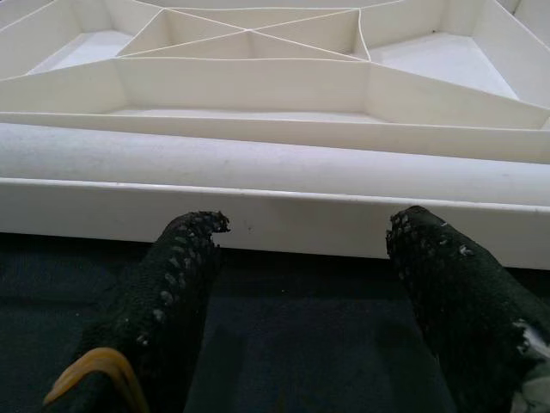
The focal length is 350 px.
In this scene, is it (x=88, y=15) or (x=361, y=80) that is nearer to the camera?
(x=361, y=80)

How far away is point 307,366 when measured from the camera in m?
0.12

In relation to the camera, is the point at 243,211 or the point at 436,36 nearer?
the point at 243,211

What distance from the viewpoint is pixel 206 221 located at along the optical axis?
0.299 ft

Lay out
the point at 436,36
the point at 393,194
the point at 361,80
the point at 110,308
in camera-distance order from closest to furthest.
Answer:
the point at 110,308
the point at 393,194
the point at 361,80
the point at 436,36

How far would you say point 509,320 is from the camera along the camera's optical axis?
5.6 cm

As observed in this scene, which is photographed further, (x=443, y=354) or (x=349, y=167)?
(x=349, y=167)

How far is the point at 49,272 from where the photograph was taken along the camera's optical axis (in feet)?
0.50

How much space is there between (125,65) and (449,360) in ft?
0.73

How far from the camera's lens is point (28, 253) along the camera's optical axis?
0.16 meters

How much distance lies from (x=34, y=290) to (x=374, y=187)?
0.475 feet

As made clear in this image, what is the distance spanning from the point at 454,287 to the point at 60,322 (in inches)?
5.56

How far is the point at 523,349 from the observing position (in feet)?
0.17

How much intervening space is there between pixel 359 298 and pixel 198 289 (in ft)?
0.27

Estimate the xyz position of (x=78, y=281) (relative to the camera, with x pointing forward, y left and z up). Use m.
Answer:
(0.148, 0.084, -0.033)

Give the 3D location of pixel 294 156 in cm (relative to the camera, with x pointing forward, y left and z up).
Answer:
(12.9, -0.7, 1.8)

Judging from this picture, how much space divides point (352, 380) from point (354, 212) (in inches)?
2.25

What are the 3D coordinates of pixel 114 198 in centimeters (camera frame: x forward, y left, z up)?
(12.3, 5.7, 0.2)

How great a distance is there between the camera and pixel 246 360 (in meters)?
0.12

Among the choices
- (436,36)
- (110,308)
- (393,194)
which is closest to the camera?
(110,308)

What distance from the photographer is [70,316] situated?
13.8 cm

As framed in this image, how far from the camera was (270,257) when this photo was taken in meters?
0.15

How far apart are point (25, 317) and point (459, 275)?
0.16 m
